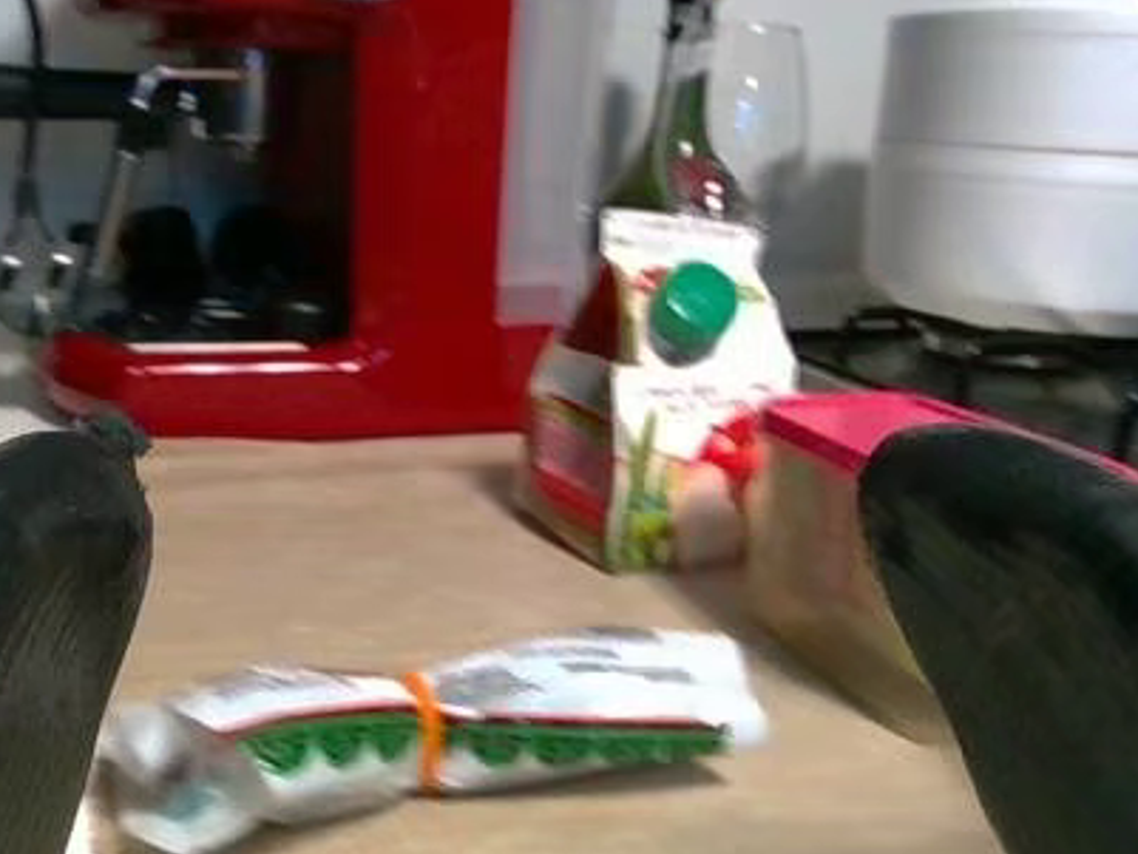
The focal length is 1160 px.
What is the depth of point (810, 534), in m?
0.315
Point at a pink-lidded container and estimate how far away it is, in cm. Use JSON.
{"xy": [810, 574], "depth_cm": 31.7}
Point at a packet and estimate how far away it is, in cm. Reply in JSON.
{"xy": [268, 744], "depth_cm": 21.7}
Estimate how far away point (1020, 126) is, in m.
0.598
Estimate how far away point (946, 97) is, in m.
0.626
